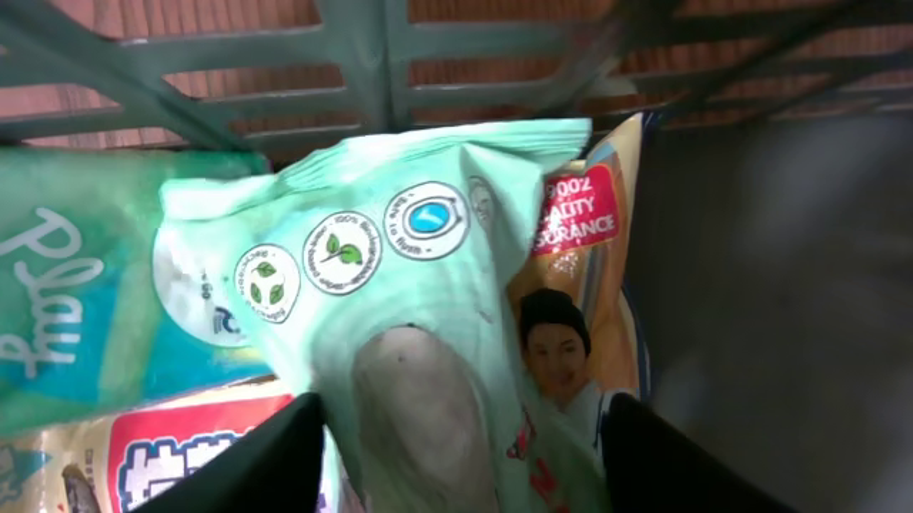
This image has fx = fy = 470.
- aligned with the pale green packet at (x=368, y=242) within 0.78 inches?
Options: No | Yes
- No
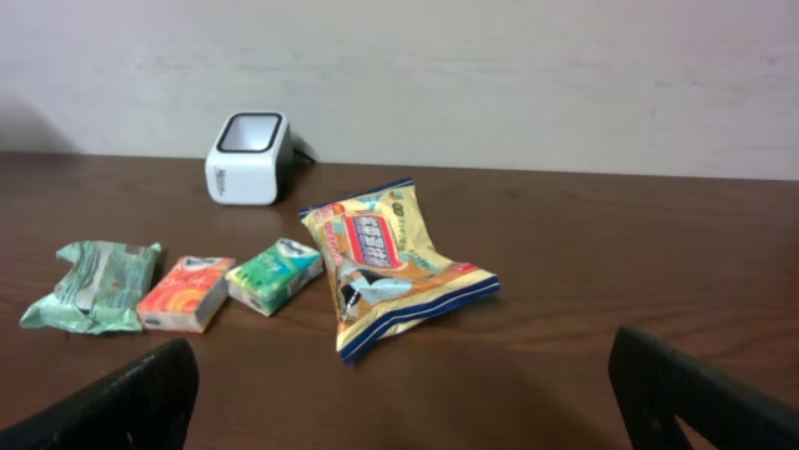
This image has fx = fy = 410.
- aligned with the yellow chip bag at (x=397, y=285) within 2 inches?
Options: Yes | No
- No
